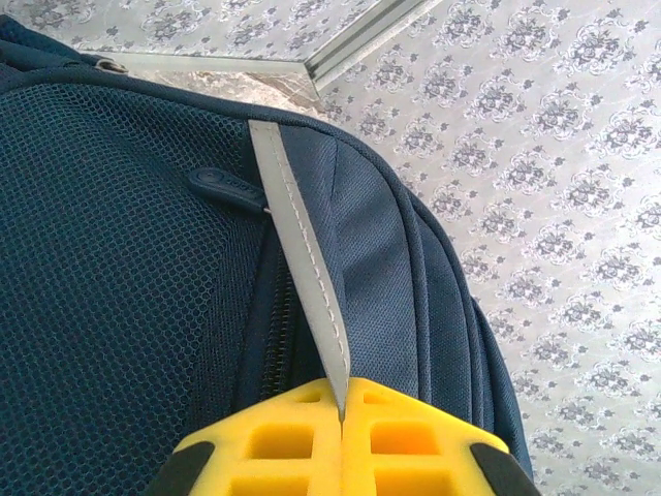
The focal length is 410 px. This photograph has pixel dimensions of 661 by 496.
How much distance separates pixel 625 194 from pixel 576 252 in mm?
101

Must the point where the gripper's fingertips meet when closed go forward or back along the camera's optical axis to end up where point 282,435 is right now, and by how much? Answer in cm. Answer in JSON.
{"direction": "back", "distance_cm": 2.2}

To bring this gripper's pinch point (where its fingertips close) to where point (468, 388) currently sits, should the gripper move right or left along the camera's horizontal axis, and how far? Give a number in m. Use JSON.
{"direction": "right", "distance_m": 0.046}

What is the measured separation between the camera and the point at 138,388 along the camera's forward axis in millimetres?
105

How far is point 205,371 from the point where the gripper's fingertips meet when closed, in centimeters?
4.0

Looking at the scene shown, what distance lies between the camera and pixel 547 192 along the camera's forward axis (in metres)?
0.587

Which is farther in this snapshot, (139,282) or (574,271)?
(574,271)

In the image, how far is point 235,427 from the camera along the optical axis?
0.222 ft

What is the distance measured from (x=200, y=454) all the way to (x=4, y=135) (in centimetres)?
12.3

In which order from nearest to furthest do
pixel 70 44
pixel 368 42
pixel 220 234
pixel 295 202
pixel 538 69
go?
pixel 295 202 < pixel 220 234 < pixel 70 44 < pixel 538 69 < pixel 368 42

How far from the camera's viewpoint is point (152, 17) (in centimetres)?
39.8

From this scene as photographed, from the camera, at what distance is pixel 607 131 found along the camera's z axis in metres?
0.524

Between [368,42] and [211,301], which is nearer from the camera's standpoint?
[211,301]

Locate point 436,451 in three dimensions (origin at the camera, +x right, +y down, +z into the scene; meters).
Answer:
(0.016, 0.032, 0.064)

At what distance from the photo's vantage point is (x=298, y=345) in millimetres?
109

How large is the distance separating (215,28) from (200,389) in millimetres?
476

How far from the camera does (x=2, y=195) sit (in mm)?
118

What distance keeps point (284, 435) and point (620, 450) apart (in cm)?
80.6

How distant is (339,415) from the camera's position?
71 millimetres

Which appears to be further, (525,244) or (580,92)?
(525,244)

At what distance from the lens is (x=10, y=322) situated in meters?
0.105

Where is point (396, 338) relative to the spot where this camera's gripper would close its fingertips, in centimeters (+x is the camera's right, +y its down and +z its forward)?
(1.7, -0.7, 3.3)

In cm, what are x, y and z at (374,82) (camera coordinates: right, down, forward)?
(6.5, -27.7, 67.2)

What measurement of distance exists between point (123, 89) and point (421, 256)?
118 mm

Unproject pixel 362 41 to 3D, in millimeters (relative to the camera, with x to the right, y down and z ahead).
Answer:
(42, -330, 643)

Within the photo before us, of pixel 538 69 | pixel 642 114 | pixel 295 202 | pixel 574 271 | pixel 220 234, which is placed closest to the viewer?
pixel 295 202
